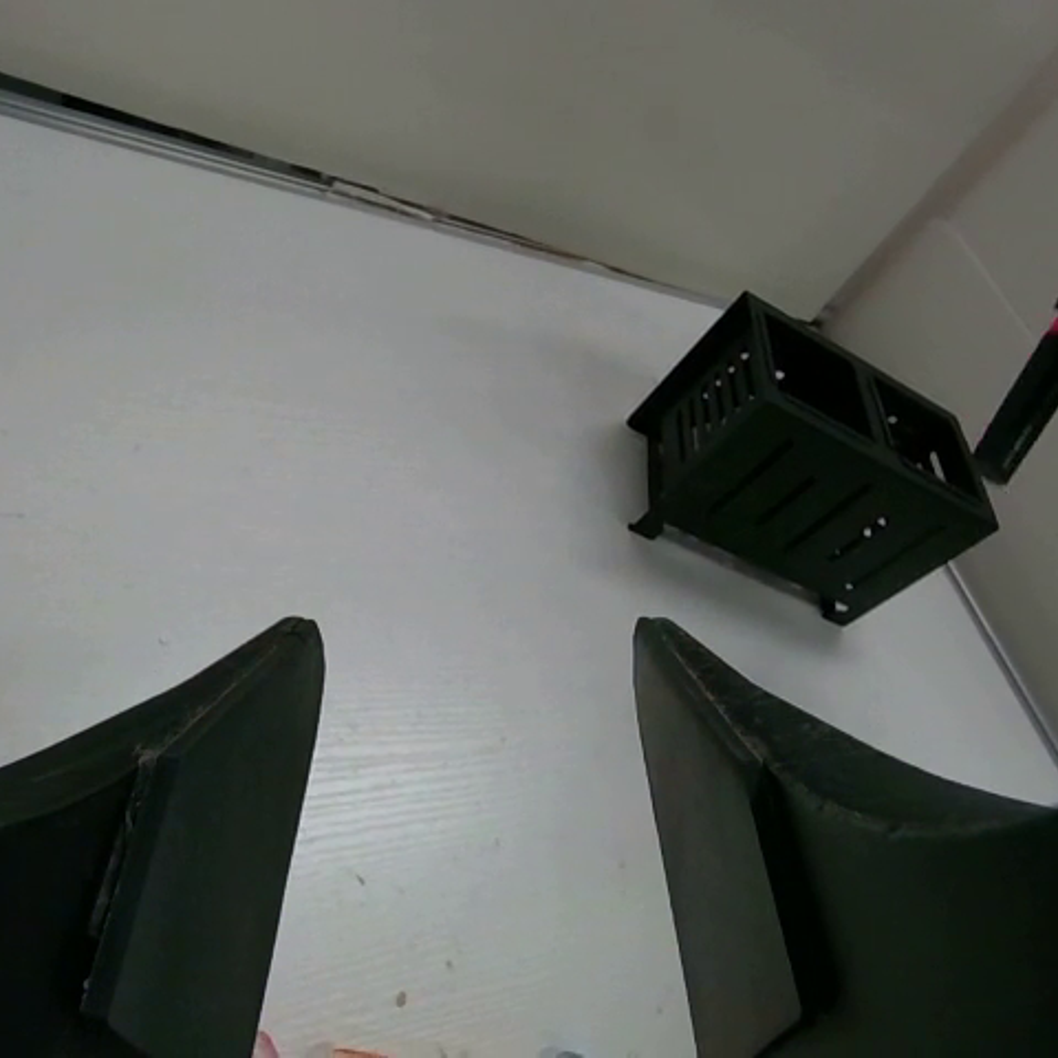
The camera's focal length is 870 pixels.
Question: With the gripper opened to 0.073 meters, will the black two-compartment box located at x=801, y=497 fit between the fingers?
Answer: no

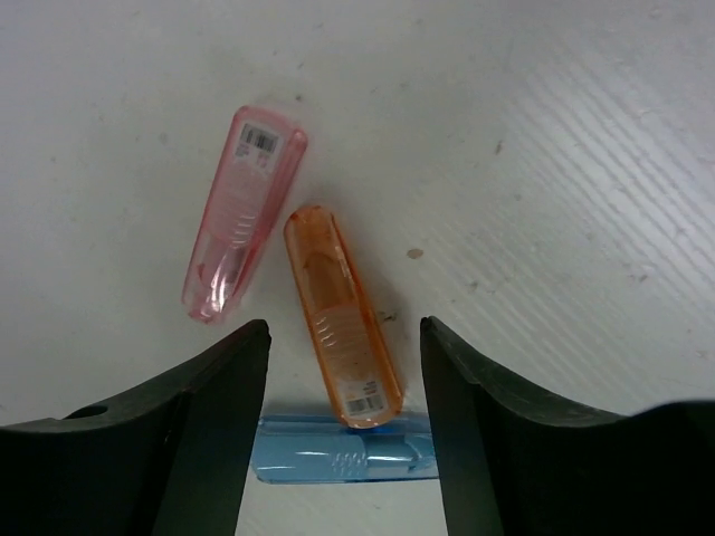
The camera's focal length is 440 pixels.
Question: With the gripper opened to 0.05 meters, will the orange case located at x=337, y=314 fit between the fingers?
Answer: yes

